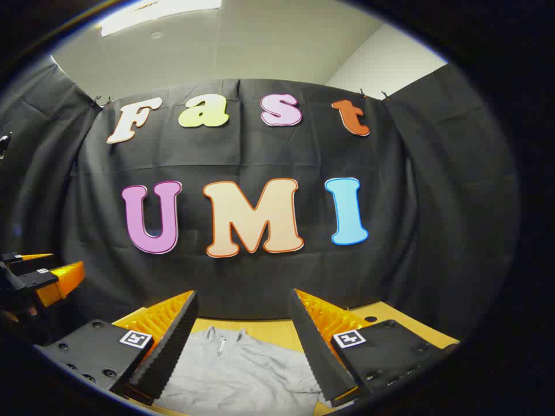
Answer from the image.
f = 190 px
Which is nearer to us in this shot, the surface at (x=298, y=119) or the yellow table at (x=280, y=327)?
Should be the yellow table at (x=280, y=327).

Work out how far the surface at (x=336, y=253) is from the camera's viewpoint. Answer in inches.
It's about 27.6in away.

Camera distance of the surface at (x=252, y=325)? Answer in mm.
About 595mm.

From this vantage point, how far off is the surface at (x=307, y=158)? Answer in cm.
It's about 77.4cm away.

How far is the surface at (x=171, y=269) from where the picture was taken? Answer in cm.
It's about 61.5cm away.

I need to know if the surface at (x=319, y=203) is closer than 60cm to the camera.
no

